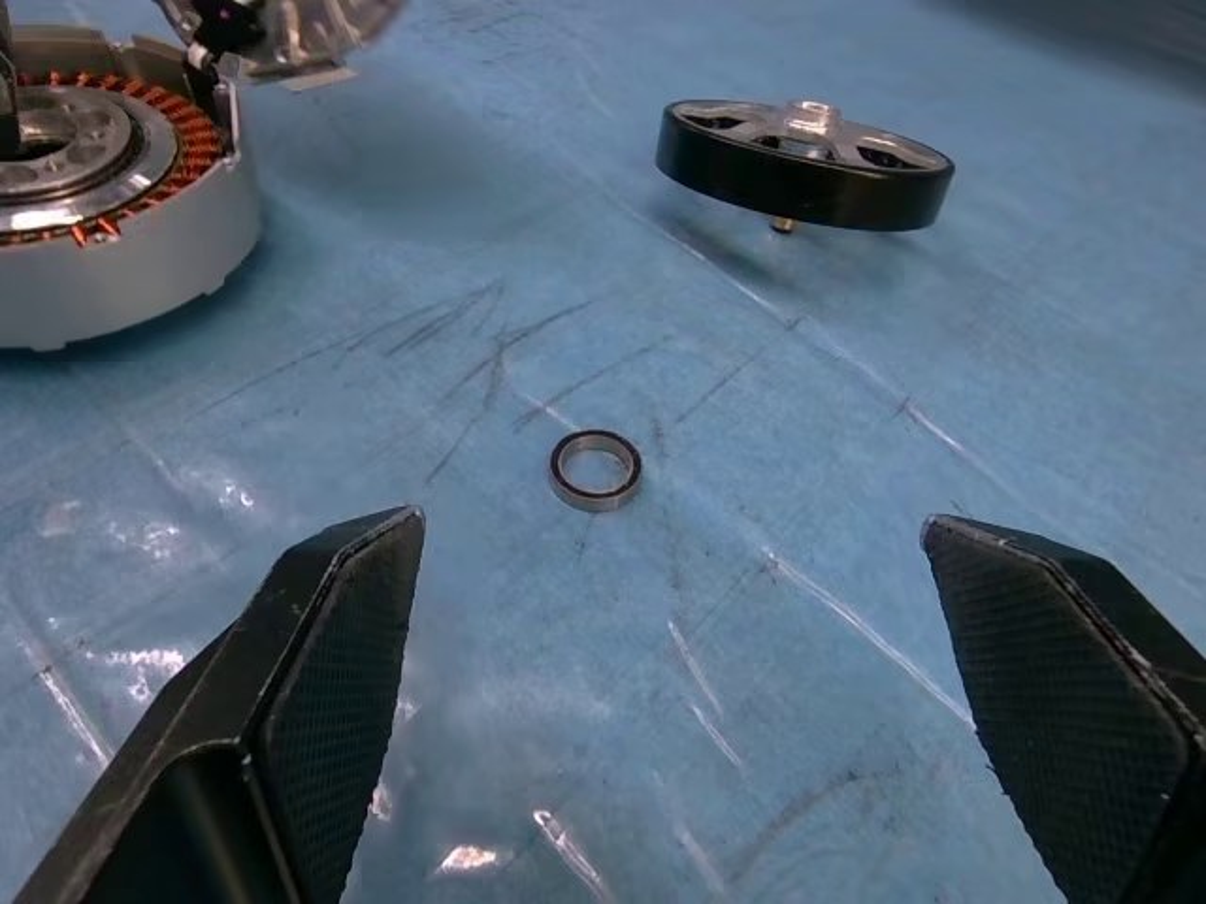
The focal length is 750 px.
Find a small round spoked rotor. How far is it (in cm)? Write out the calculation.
Pixel: (794, 161)
Edge pixels: (658, 164), (954, 169)
Apparent size = √((954 - 658)² + (169 - 164)²) = 296 px
Actual size ≈ 8.0 cm
Distance = focal length · actual size / apparent size = 750 · 8.0 / 296 = 20.3 cm
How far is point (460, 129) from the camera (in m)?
0.25
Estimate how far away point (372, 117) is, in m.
0.25
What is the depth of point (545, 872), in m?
0.12
